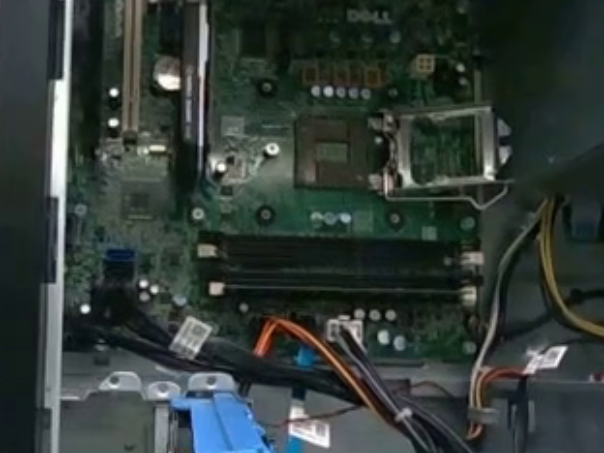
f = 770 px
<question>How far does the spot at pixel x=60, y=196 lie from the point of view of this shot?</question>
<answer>Somewhere near 27.2 centimeters.</answer>
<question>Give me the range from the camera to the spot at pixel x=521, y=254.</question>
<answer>About 46.2 centimeters from the camera.</answer>
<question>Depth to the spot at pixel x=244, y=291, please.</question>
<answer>About 41.8 centimeters from the camera.</answer>
